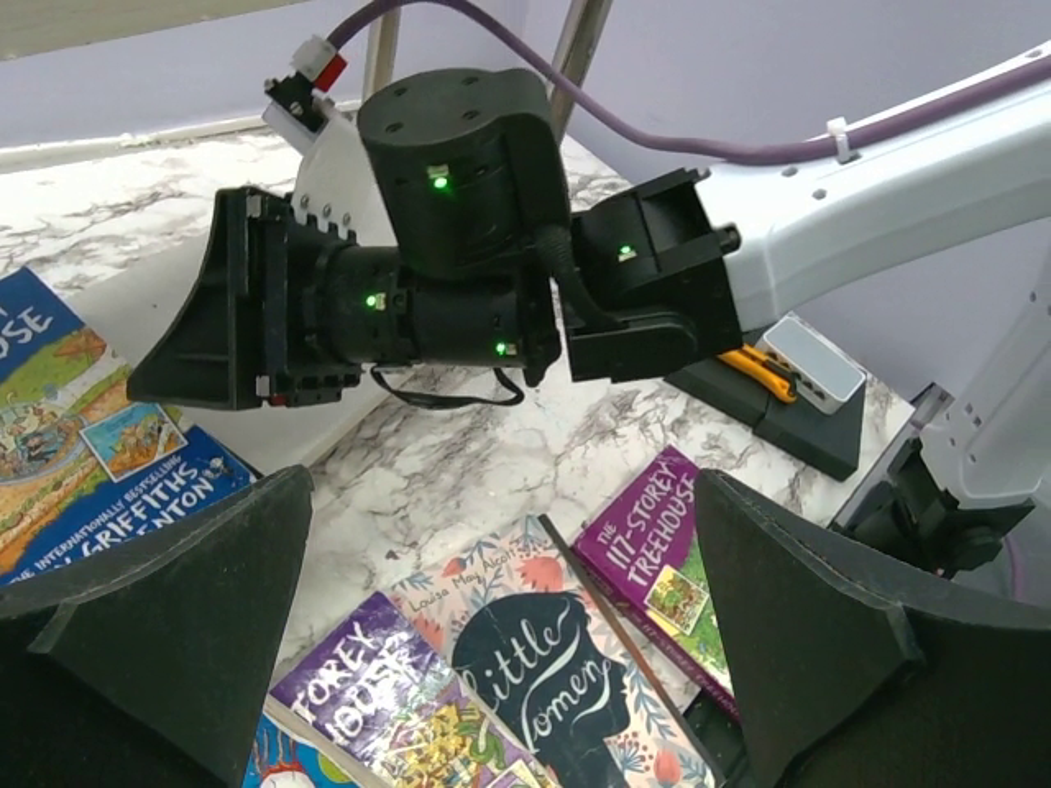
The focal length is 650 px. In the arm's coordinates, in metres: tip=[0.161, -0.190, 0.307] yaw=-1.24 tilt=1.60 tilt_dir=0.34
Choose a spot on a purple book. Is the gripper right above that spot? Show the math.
Purple book: at (641, 550)
Going straight down, the gripper lands at: (384, 752)
Error right in the picture ≈ 0.169 m
Error up in the picture ≈ 0.153 m
Picture right, in the arm's axes = (cos(yaw), sin(yaw)) = (cos(-1.24), sin(-1.24)) = (0.325, -0.946)
Picture up, in the arm's axes = (-sin(yaw), cos(yaw)) = (0.946, 0.325)
Move = error right × picture right + error up × picture up = 0.169 × (0.325, -0.946) + 0.153 × (0.946, 0.325) = (0.200, -0.110) m
New position = tip + move = (0.161, -0.190) + (0.200, -0.110) = (0.361, -0.300) m
Distance to move = √(0.200² + (-0.110)²) = 0.228 m
Lined up (within 0.02 m)? 0.228 ≥ 0.02, so no
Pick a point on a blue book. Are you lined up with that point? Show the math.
Blue book: at (104, 468)
Going straight down, the gripper lands at: (384, 752)
Error right in the picture ≈ -0.164 m
Error up in the picture ≈ 0.105 m
Picture right, in the arm's axes = (cos(yaw), sin(yaw)) = (cos(-1.24), sin(-1.24)) = (0.325, -0.946)
Picture up, in the arm's axes = (-sin(yaw), cos(yaw)) = (0.946, 0.325)
Move = error right × picture right + error up × picture up = -0.164 × (0.325, -0.946) + 0.105 × (0.946, 0.325) = (0.046, 0.189) m
New position = tip + move = (0.161, -0.190) + (0.046, 0.189) = (0.207, -0.001) m
Distance to move = √(0.046² + 0.189²) = 0.195 m
Lined up (within 0.02 m)? 0.195 ≥ 0.02, so no
